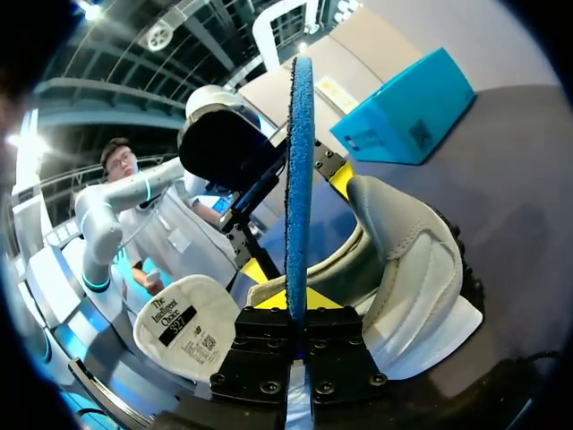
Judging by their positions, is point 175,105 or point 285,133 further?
point 175,105

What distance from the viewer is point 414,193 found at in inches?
9.37

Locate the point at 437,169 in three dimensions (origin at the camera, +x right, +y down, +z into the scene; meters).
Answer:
(0.210, -0.077, 0.224)

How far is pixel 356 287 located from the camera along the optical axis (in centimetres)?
13.3

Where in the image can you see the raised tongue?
[199, 310]

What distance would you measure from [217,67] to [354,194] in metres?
5.872

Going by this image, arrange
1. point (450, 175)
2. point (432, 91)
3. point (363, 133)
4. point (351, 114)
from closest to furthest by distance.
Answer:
point (450, 175) → point (432, 91) → point (351, 114) → point (363, 133)

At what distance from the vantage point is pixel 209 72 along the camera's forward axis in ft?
11.707

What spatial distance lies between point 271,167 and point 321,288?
119mm

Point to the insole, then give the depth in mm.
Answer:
(298,161), 63 mm

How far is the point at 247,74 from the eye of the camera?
418.2 centimetres

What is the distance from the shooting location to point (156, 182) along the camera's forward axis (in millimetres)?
475

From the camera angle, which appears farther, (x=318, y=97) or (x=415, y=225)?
(x=318, y=97)

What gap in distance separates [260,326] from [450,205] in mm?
222

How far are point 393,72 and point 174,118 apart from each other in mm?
5401

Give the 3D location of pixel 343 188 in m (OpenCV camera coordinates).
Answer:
(0.030, -0.022, 0.126)

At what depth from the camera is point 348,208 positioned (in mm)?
388

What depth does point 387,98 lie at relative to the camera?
233mm

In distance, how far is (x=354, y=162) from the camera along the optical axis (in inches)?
24.25
